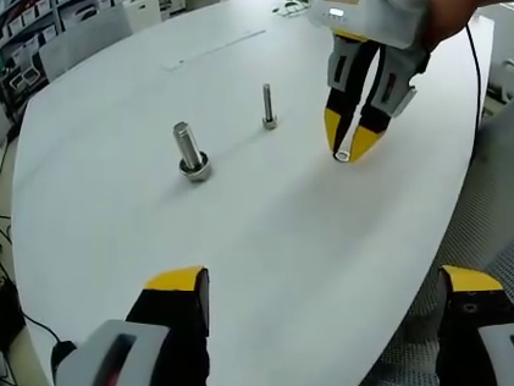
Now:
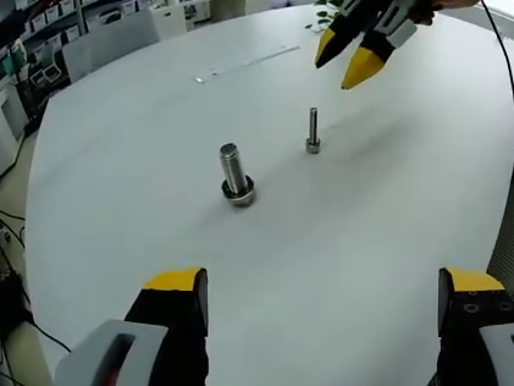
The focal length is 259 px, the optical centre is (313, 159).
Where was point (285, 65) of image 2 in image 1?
[250, 49]
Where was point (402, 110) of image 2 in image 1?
hidden
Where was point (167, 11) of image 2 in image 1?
[142, 4]
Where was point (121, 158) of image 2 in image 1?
[95, 148]
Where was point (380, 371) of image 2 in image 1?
[332, 340]
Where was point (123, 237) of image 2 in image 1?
[97, 220]
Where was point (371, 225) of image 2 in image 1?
[323, 194]
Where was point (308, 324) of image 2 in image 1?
[259, 291]
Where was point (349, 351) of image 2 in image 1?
[300, 318]
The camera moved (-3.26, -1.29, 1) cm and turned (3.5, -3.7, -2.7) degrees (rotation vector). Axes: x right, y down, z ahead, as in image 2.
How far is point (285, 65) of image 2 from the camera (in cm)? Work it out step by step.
Match in image 1: (250, 49)
Lens distortion: too large to triangulate
Depth by eye ≈ 55.4 cm
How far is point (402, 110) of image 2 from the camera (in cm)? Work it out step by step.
Match in image 1: hidden, so can't triangulate
Depth by eye ≈ 41.4 cm
